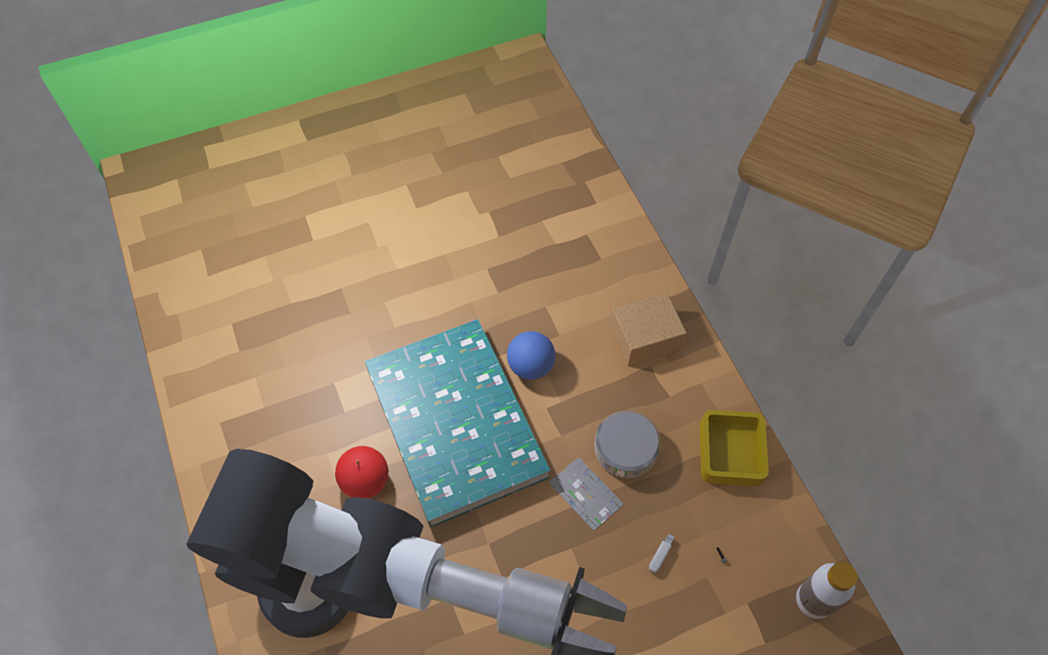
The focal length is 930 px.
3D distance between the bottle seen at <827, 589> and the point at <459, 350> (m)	0.56
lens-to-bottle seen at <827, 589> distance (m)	1.06
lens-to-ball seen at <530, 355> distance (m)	1.24
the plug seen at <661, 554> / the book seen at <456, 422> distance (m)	0.31
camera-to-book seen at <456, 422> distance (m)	1.23
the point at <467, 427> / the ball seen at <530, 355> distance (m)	0.13
